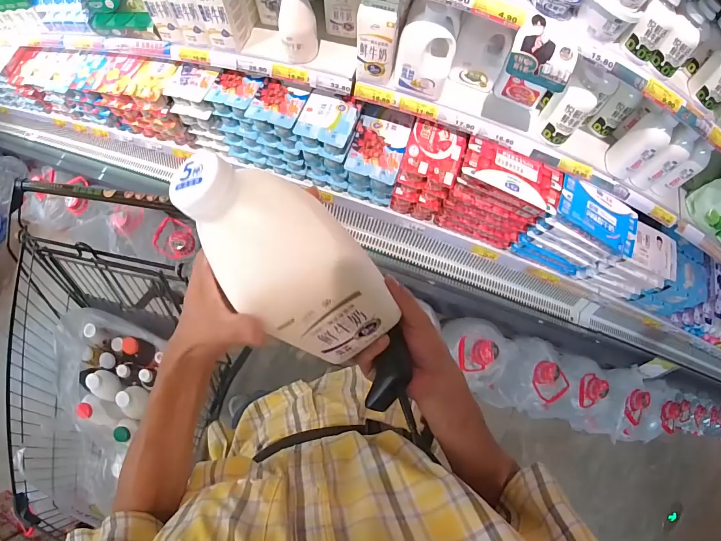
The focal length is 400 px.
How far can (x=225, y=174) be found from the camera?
0.721 feet

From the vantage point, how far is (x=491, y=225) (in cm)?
102.8

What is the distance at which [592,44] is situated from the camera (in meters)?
0.50

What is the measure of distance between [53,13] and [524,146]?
1.30m

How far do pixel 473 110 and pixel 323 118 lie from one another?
34.3cm

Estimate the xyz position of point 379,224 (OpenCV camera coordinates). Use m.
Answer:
(0.059, -0.135, 1.197)

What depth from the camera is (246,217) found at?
0.25 m

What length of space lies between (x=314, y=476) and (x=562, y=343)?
1.15 metres

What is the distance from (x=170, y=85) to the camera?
2.822ft

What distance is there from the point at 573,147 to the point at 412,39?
0.45 metres

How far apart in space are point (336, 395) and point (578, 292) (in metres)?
1.00

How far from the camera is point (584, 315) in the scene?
1230mm

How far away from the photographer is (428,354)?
0.39 metres

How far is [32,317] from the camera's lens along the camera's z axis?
666 mm

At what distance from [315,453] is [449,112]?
73.5 cm

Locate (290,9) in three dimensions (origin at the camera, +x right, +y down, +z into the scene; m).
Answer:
(-0.118, -0.518, 0.665)

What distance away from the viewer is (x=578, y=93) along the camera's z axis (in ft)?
2.12

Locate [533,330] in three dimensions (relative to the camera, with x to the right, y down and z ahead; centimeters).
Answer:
(59.7, 20.4, 126.5)
